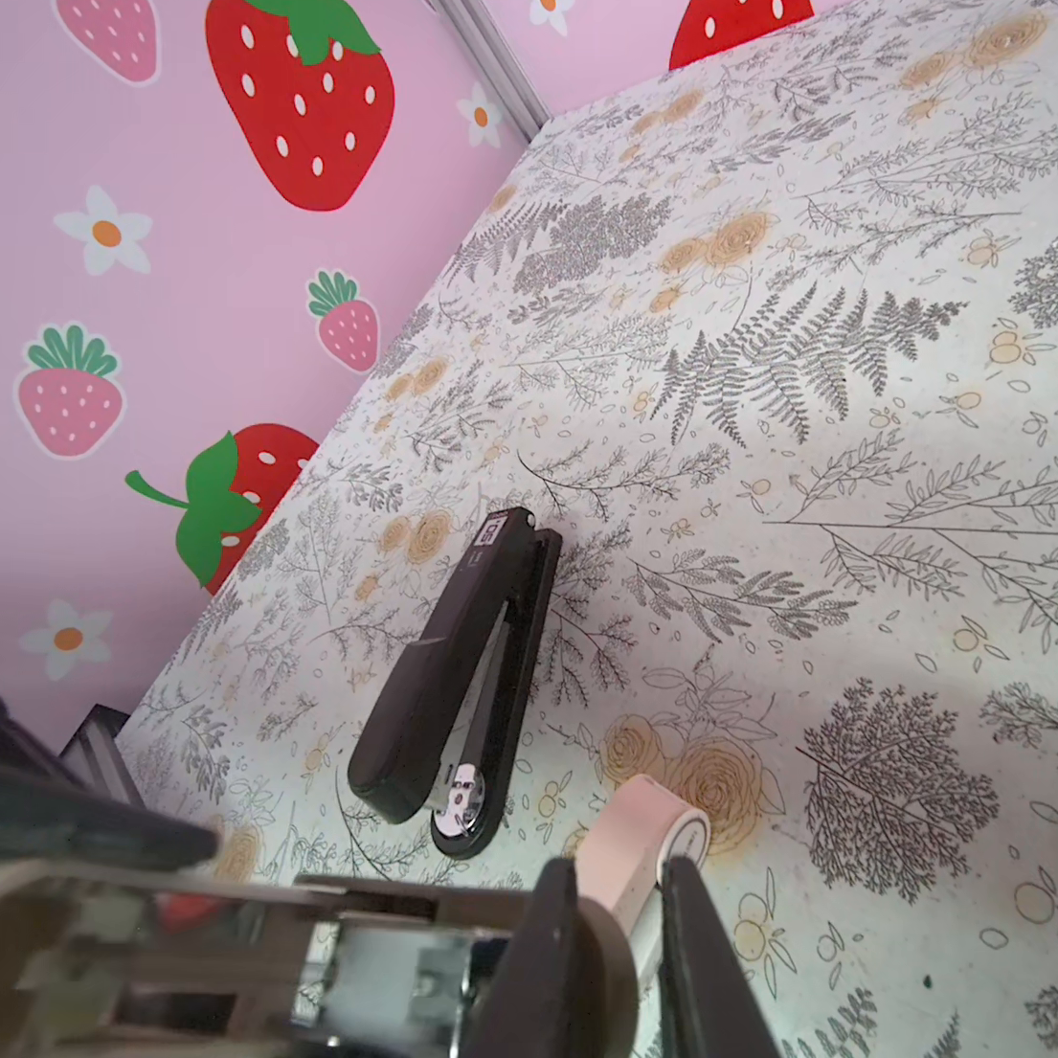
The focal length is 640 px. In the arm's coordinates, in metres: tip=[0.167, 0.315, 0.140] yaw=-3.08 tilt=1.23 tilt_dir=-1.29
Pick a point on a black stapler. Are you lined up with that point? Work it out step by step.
Black stapler: at (457, 686)
Spot straight below the gripper: (622, 900)
Offset right in the picture: about -0.135 m
Offset up in the picture: about 0.108 m
Picture right, in the arm's axes = (cos(yaw), sin(yaw)) = (cos(-3.08), sin(-3.08)) = (-0.998, -0.062)
Picture up, in the arm's axes = (-sin(yaw), cos(yaw)) = (0.062, -0.998)
Move = offset right * picture right + offset up * picture up = -0.135 * (-0.998, -0.062) + 0.108 * (0.062, -0.998) = (0.141, -0.099) m
Goal = tip + move = (0.167, 0.315) + (0.141, -0.099) = (0.308, 0.216) m
Distance to move = sqrt(0.141^2 + (-0.099)^2) = 0.172 m
Lined up (within 0.02 m)? 0.172 >= 0.02, so no
